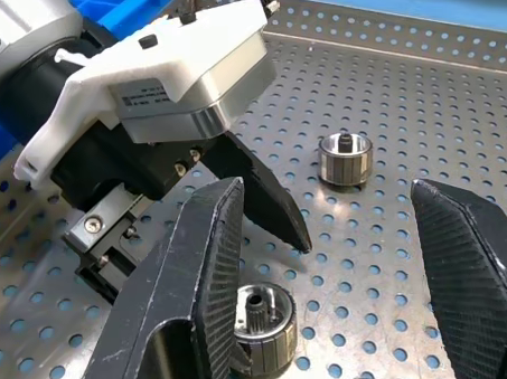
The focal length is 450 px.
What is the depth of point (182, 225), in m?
0.08
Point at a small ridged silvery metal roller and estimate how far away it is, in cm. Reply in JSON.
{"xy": [344, 152], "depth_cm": 29.0}
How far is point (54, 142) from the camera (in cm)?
16.5
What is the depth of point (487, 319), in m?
0.07
